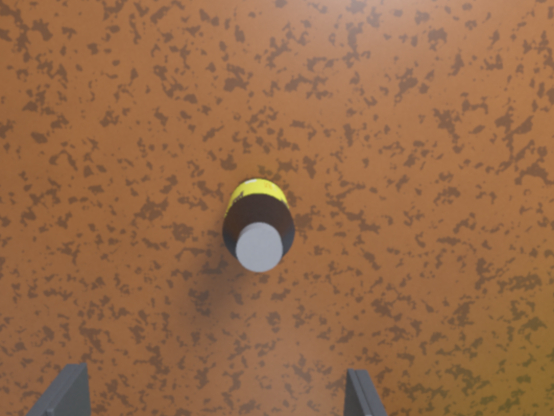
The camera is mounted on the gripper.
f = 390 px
The bottle located at 258,224 has a depth from the camera of 25.7 centimeters.
The spot at pixel 267,393 lies at roughly 43.4 centimeters from the camera.
The range offset of the spot at pixel 321,389 beyond the spot at pixel 183,141 is 7.0 centimeters.
The direct distance between the bottle located at 258,224 and the spot at pixel 183,141 works out to 15.3 centimeters.
The distance from the camera to the spot at pixel 358,87 comes out to 36.5 centimeters.
The spot at pixel 226,340 has a depth from the camera of 41.6 centimeters.
The straight-line distance between the spot at pixel 116,188 and the spot at pixel 124,296 is 11.5 centimeters.
